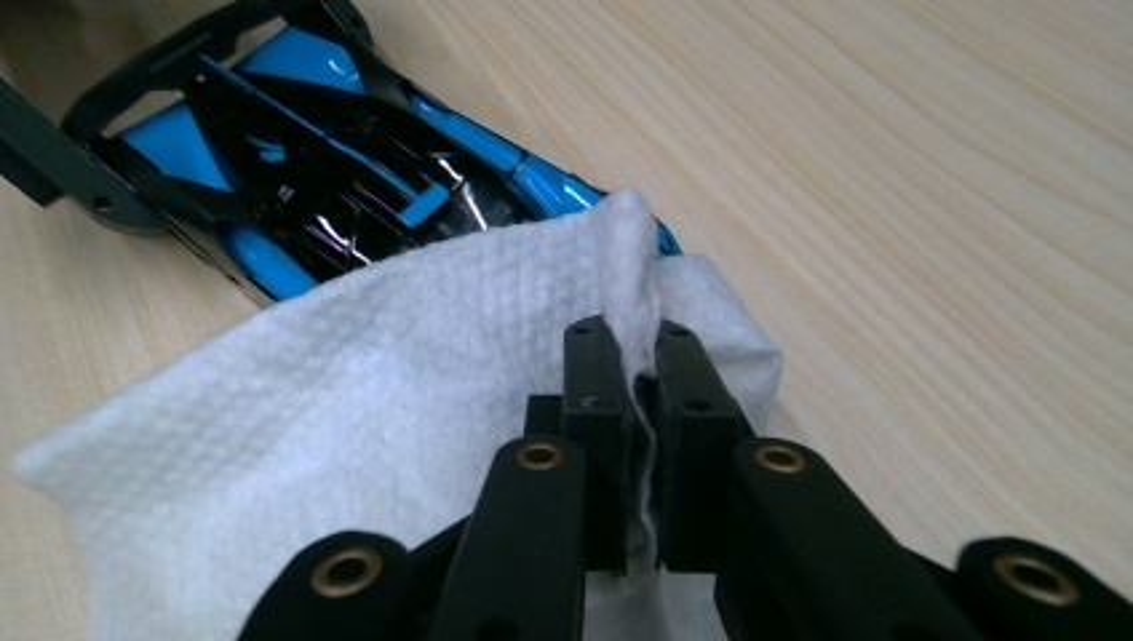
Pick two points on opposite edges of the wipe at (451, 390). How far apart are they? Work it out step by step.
Real span ≈ 12.3 cm
Edge pixels: (78, 541), (723, 281)
Span in the image = √((723 − 78)² + (541 − 281)²) = 695 px
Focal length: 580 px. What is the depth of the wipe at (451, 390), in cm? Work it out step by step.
Depth = focal length × real span / span in the image = 580 × 12.3 / 695 = 10.3 cm
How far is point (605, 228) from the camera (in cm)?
10.2
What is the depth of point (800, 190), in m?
0.16
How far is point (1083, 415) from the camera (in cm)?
13.0
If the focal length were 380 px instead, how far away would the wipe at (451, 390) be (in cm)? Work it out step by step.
Depth = focal length × real span / span in the image = 380 × 12.3 / 695 = 6.7 cm
